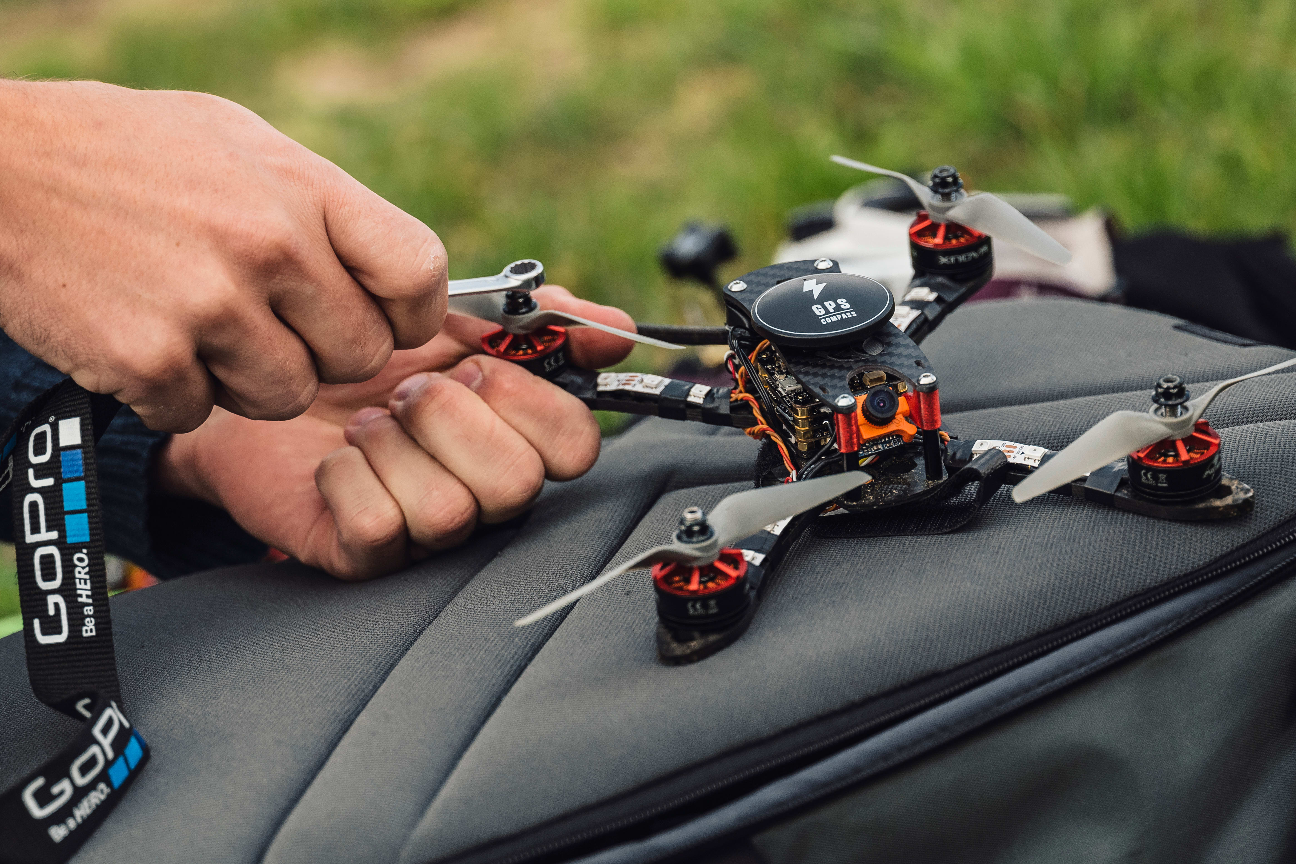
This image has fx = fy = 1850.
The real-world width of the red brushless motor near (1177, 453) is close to 2.6 cm.
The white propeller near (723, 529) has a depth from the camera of 53.8 cm.
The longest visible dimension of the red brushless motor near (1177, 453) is 3.7 cm.
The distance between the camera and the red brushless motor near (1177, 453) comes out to 54.6 cm.
